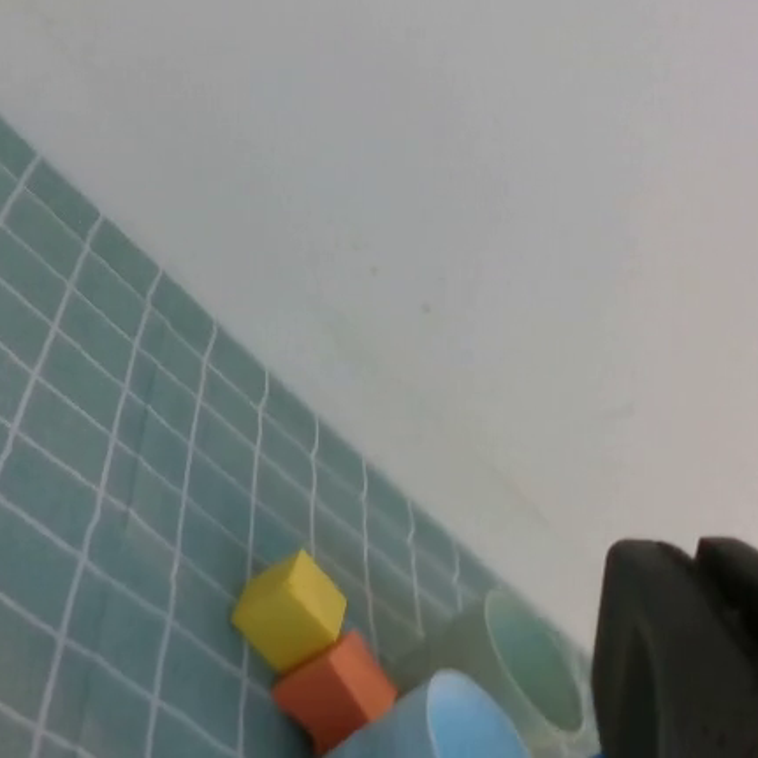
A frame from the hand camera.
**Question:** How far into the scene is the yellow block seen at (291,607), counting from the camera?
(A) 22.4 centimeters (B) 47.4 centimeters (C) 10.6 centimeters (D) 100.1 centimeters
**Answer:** B

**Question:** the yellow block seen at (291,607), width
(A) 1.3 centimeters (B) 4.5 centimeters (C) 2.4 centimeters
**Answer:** B

